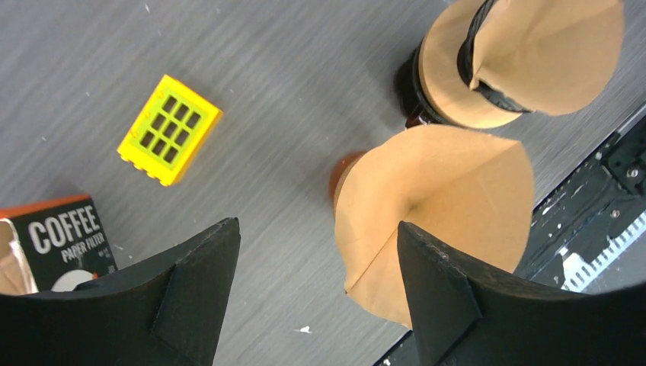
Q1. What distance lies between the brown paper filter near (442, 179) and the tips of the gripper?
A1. roughly 3.2 inches

